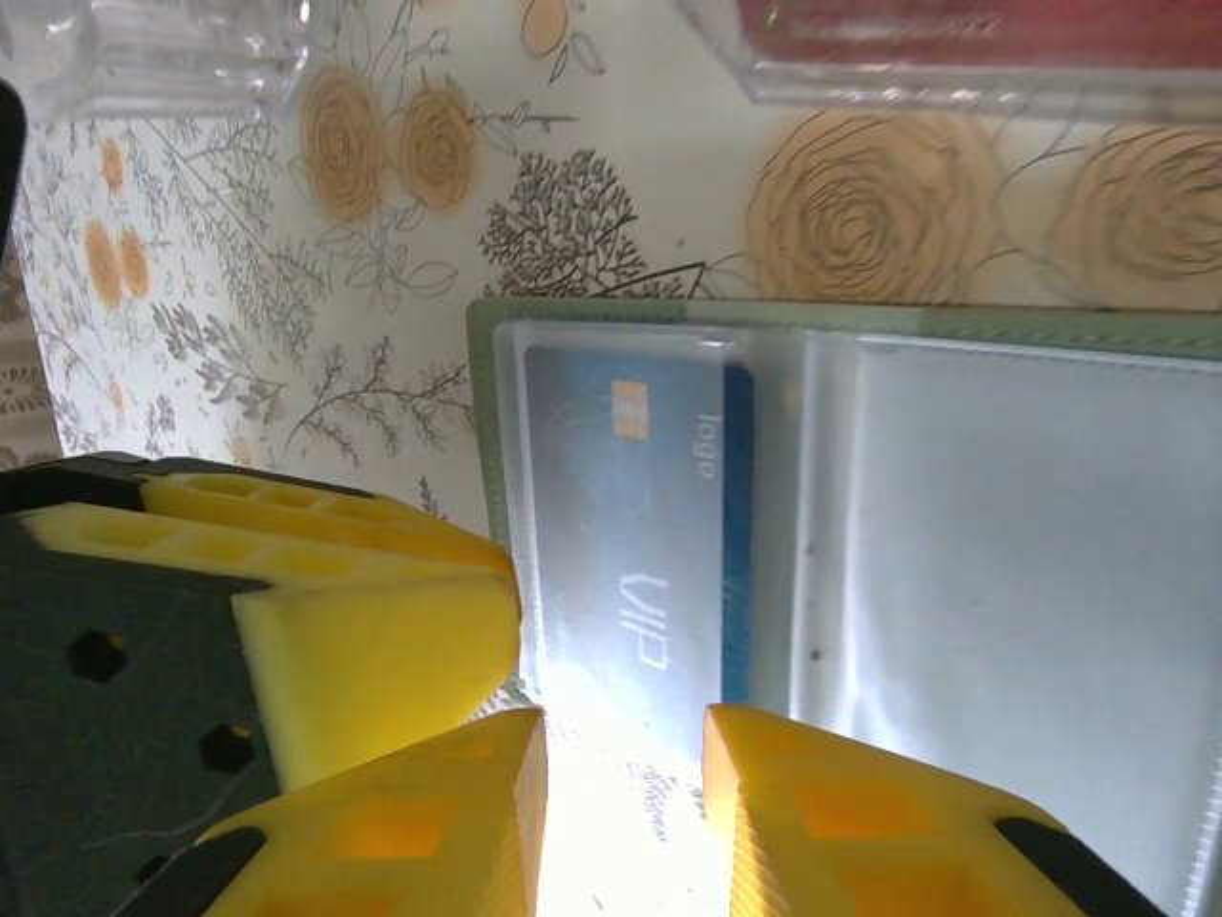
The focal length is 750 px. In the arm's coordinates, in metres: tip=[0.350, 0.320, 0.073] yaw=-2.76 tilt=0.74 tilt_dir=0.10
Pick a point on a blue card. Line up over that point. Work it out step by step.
Blue card: at (631, 497)
Going straight down, the gripper lands at: (810, 608)
Error right in the picture ≈ -0.037 m
Error up in the picture ≈ 0.014 m
Picture right, in the arm's axes = (cos(yaw), sin(yaw)) = (cos(-2.76), sin(-2.76)) = (-0.928, -0.372)
Picture up, in the arm's axes = (-sin(yaw), cos(yaw)) = (0.372, -0.928)
Move = error right × picture right + error up × picture up = -0.037 × (-0.928, -0.372) + 0.014 × (0.372, -0.928) = (0.040, 0.001) m
Goal = tip + move = (0.350, 0.320) + (0.040, 0.001) = (0.390, 0.321) m
Length of the move = √(0.040² + 0.001²) = 0.040 m
Lined up before the move (within 0.02 m)? 0.040 ≥ 0.02, so no
